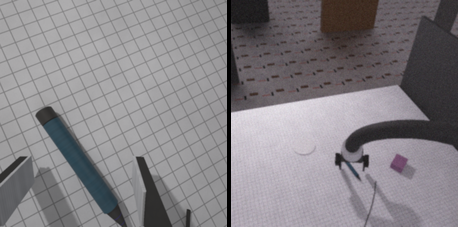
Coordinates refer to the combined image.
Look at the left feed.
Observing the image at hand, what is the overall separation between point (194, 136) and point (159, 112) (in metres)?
0.04

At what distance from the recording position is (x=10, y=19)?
0.461 ft

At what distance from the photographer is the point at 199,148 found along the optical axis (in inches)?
5.82

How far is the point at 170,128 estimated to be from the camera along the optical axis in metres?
0.15

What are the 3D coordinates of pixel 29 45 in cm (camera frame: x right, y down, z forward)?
(-7.7, -6.1, 14.0)

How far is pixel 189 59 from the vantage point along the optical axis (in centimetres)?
15.8

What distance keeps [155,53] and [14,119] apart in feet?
0.47

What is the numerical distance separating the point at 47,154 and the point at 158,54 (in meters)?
0.14

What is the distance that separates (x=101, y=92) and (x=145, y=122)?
5.0 cm

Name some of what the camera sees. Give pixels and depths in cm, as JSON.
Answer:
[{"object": "marker", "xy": [80, 164], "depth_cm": 11.9}]

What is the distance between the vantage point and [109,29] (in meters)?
0.15

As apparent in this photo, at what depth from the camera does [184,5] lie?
0.542ft

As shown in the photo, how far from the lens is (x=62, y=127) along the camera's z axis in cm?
12.3

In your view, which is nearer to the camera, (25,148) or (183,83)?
(25,148)

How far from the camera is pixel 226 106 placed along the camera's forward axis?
0.16 m

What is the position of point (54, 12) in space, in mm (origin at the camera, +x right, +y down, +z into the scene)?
(-56, -95, 147)
